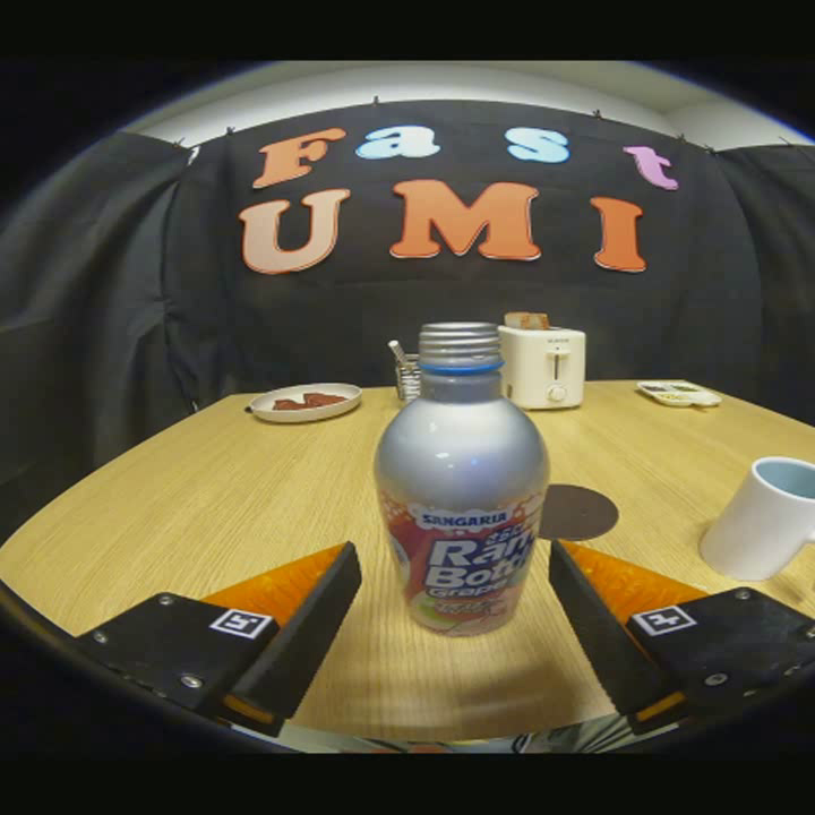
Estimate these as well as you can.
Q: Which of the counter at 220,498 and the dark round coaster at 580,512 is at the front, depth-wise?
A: It looks like the dark round coaster is nearer.
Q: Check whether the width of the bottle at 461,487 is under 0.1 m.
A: Yes.
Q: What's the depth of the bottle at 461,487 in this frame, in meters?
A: It's roughly 0.110 m from the lens.
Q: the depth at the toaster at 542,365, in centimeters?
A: The camera is 51.9 cm from the toaster at 542,365.
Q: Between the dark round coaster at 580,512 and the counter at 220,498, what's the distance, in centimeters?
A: My estimate is 30.0 cm.
